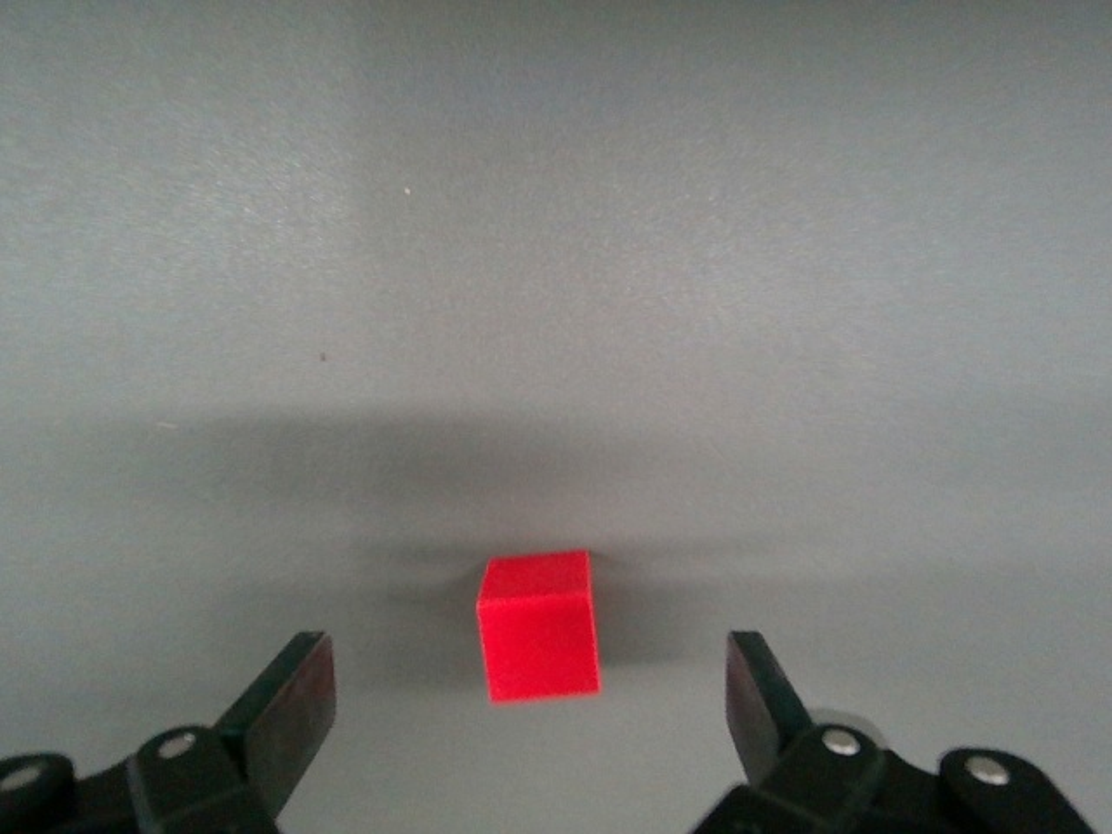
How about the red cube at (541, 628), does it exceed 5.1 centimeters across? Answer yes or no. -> no
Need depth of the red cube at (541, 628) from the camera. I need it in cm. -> Approximately 20.3 centimeters.
